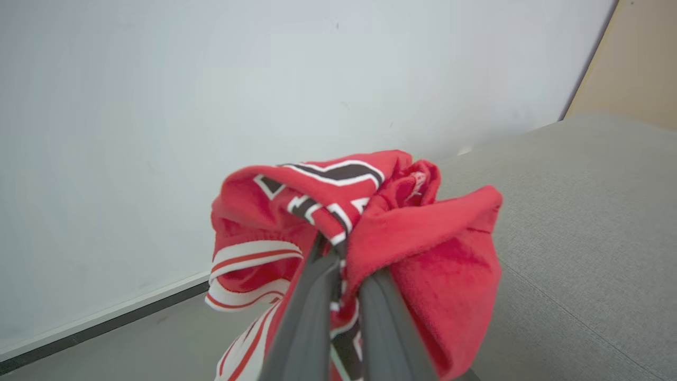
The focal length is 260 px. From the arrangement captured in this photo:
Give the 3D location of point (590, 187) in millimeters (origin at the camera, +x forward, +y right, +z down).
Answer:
(490, 499, -29)

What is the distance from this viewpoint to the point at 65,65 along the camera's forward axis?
362 mm

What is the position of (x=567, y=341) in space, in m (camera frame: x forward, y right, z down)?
(0.331, 0.308, 0.188)

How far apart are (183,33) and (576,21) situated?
140.3 centimetres

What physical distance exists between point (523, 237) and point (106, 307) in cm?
89.8

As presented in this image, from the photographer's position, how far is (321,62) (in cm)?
56.8

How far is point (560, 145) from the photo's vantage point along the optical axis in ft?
2.092

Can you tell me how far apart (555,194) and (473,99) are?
55.8 centimetres

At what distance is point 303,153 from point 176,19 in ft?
1.172

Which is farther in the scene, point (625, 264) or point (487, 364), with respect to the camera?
point (487, 364)

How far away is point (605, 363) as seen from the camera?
300 mm

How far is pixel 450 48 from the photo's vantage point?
0.732 meters

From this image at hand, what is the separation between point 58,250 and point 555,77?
1.787 m

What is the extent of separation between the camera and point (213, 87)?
0.484m

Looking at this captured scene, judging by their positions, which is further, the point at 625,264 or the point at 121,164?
the point at 121,164

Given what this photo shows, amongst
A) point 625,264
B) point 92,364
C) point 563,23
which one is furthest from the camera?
point 563,23

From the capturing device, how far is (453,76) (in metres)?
0.795

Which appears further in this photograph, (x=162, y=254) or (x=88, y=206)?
(x=162, y=254)

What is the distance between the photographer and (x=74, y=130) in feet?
1.331

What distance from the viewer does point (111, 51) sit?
1.257ft

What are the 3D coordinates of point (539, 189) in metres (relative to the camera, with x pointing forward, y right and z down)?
(0.498, 0.396, -0.025)

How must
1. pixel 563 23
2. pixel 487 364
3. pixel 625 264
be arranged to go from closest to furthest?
1. pixel 625 264
2. pixel 487 364
3. pixel 563 23

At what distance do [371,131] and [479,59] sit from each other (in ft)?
1.470
